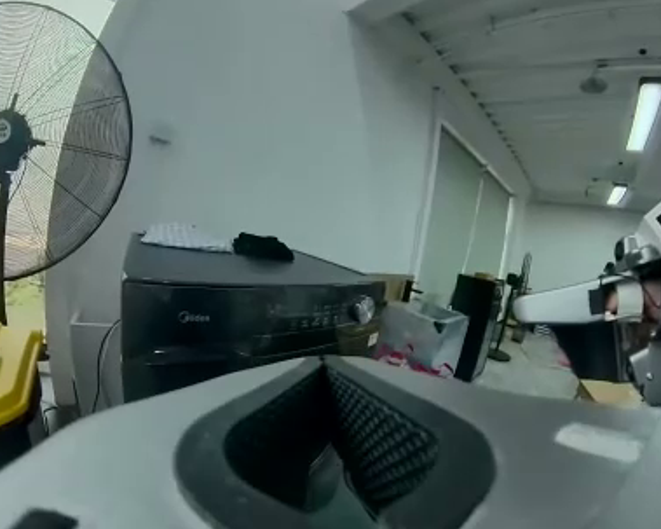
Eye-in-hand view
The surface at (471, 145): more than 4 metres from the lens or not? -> no
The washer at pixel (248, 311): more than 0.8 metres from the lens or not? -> no
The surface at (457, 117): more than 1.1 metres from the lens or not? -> yes
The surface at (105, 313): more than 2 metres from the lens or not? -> no
